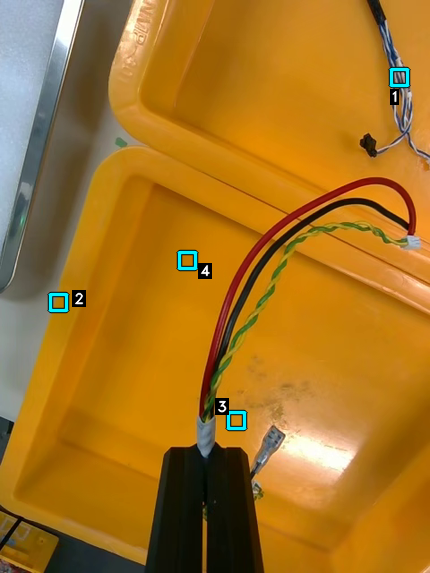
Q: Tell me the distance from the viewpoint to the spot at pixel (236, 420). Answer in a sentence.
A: The spot at pixel (236, 420) has a depth from the camera of 0.310 m.
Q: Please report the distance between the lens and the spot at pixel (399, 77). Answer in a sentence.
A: The scene depth at the spot at pixel (399, 77) is 0.206 m.
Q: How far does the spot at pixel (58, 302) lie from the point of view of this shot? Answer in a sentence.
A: The scene depth at the spot at pixel (58, 302) is 0.212 m.
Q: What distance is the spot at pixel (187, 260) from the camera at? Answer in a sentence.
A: The spot at pixel (187, 260) has a depth from the camera of 0.264 m.
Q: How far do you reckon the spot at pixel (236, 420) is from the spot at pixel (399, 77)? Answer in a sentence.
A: The distance from the spot at pixel (236, 420) to the spot at pixel (399, 77) is 0.276 m.
